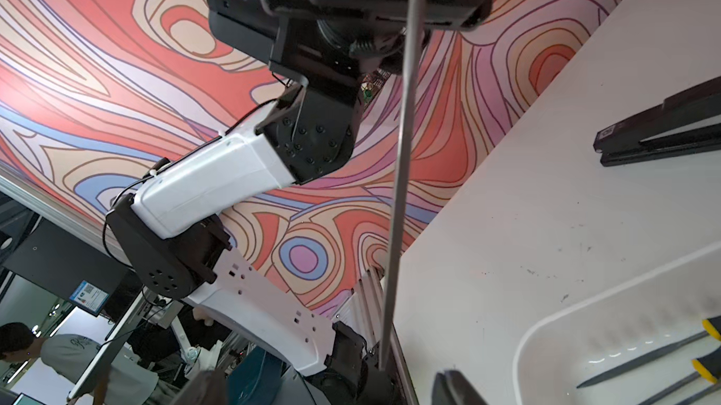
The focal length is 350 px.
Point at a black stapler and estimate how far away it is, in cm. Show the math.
Location: (711, 117)
Edges: (686, 89), (697, 152)
Size in pixels = √((697 - 686)² + (152 - 89)²) = 64 px
Real size ≈ 6.9 cm
Depth = focal length × real size / size in pixels = 350 × 6.9 / 64 = 37.7 cm
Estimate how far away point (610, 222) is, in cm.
42.1
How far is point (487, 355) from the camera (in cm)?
45.5
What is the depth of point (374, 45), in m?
0.219
